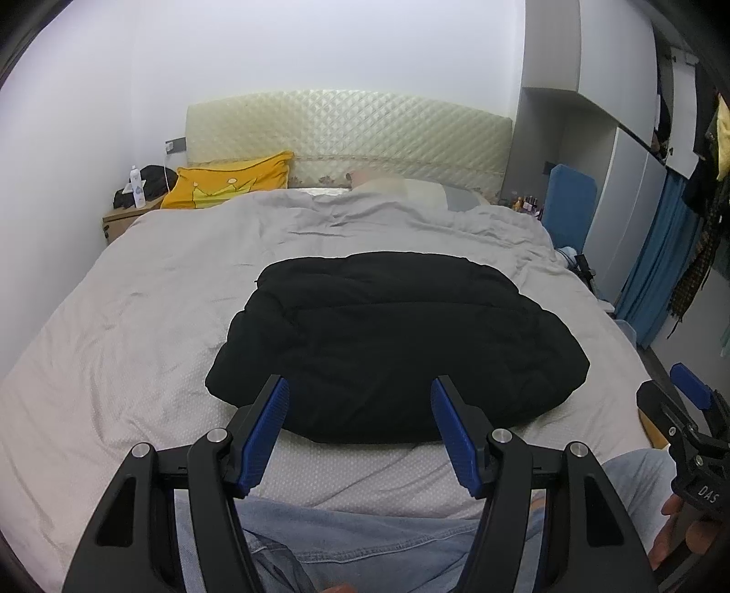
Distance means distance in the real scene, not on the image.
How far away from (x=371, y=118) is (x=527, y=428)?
4.569 ft

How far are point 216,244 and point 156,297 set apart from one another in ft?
0.816

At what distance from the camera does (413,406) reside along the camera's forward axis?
0.981 feet

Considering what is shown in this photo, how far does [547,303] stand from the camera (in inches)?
25.69

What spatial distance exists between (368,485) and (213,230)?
81.4 centimetres

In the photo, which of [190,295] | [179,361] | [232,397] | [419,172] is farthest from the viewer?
[419,172]

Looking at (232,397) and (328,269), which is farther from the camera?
(328,269)

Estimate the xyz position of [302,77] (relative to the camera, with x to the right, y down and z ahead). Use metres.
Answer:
(-0.292, -1.153, 1.046)

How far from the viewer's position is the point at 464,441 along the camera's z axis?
0.079 metres

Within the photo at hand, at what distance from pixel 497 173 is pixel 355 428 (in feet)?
5.147

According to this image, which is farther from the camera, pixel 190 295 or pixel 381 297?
pixel 190 295

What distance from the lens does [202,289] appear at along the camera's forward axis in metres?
0.586

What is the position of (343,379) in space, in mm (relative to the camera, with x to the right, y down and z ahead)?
(-19, 83, 307)

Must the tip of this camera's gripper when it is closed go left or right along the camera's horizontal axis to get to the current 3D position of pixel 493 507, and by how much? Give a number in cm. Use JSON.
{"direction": "right", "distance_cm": 3.3}

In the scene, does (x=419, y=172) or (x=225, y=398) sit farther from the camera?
(x=419, y=172)

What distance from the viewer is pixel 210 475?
2.30 inches

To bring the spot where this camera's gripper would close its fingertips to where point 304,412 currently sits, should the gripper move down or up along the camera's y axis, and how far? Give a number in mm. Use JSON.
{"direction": "down", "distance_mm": 86}

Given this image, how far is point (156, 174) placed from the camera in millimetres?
1193

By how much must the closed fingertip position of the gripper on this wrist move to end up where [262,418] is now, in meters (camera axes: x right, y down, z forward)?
(-0.033, 0.004, -0.044)

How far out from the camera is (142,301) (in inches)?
21.21

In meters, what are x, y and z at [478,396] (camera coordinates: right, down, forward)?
(0.144, 0.110, 0.307)

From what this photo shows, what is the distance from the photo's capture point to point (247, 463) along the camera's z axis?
0.068m

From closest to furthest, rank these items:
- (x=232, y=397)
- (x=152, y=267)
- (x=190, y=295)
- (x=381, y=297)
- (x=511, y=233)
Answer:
(x=232, y=397)
(x=381, y=297)
(x=190, y=295)
(x=152, y=267)
(x=511, y=233)

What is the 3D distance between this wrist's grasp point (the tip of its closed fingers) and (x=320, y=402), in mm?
186

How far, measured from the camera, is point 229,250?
28.24 inches

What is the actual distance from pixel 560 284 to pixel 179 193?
159.2 cm

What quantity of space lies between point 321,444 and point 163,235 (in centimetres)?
89.0
